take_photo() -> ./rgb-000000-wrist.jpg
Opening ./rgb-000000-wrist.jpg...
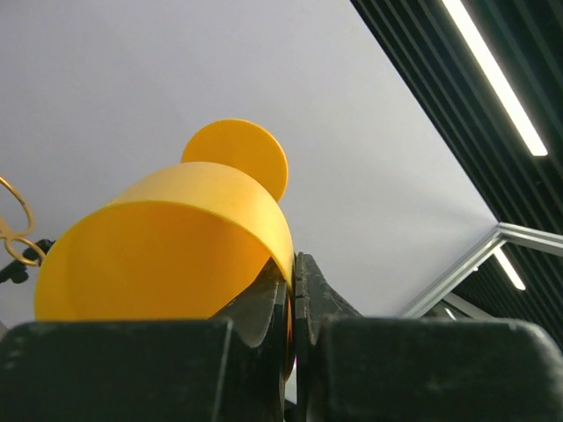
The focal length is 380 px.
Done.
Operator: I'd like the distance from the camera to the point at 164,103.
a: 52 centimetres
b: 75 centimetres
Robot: b
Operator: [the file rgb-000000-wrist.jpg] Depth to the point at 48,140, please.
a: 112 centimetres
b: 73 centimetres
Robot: b
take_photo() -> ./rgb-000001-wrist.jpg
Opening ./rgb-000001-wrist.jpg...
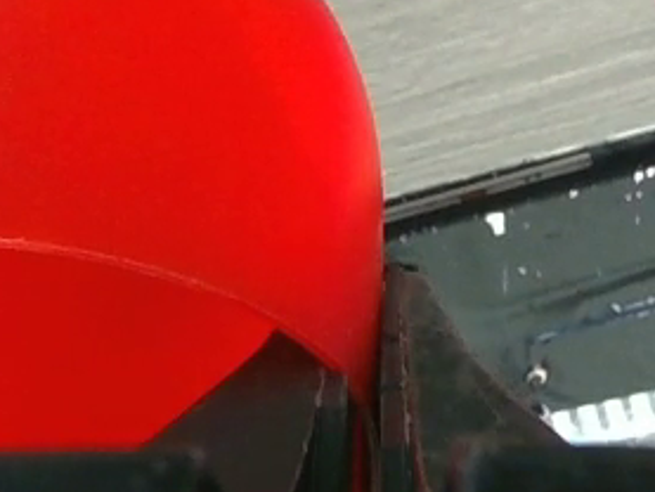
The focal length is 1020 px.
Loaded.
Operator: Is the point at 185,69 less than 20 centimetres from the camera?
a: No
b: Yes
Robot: b
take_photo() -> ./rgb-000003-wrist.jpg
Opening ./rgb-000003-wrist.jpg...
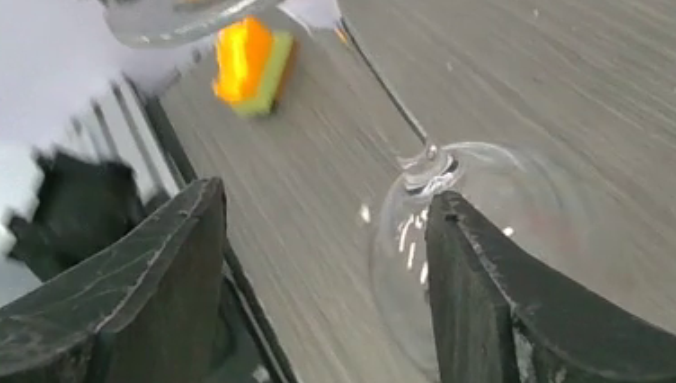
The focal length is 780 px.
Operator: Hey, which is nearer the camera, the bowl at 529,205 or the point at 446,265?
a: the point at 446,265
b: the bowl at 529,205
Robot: a
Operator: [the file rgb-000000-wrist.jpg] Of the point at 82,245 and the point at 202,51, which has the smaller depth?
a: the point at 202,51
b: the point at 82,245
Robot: b
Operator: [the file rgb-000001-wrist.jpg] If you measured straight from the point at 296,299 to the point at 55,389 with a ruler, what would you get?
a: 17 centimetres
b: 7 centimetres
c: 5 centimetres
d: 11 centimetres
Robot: b
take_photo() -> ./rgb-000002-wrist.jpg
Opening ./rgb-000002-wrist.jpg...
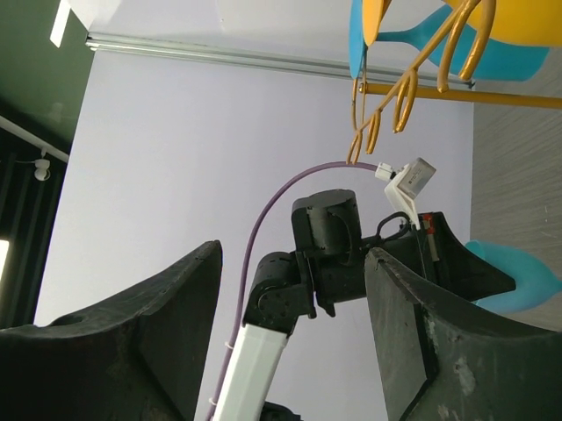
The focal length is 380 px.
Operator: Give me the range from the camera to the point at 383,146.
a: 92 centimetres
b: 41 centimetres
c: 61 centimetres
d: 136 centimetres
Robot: a
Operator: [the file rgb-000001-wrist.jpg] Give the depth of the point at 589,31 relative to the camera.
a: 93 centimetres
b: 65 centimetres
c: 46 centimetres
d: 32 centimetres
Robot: d
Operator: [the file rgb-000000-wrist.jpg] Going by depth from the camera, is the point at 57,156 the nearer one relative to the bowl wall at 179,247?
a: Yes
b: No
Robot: b
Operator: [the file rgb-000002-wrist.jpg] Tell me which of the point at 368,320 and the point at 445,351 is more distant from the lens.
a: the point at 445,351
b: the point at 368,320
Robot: b
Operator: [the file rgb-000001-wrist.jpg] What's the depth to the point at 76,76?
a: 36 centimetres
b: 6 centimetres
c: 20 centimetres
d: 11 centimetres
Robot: d
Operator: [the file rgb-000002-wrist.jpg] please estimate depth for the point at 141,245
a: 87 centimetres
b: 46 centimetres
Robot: a
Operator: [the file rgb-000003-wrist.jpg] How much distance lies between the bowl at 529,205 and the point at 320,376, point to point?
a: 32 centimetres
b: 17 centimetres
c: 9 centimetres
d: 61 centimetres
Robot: b
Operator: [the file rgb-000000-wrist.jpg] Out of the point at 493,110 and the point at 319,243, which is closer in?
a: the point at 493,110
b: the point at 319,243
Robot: b
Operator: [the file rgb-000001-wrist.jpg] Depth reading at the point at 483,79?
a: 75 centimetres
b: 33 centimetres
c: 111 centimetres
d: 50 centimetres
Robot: b
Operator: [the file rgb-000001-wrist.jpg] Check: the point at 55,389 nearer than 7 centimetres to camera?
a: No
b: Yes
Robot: a
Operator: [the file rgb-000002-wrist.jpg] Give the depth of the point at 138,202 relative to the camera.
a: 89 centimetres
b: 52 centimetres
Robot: a
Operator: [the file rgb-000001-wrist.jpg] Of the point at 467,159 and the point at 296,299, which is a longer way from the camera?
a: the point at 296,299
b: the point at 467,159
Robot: b
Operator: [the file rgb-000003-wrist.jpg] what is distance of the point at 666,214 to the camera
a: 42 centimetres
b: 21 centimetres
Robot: a
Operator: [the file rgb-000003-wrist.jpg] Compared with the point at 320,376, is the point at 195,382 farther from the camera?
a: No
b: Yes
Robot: a
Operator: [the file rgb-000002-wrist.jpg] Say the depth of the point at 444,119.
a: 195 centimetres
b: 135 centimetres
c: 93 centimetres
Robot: c
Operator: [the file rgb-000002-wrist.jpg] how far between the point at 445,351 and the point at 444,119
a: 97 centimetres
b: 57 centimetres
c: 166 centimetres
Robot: a
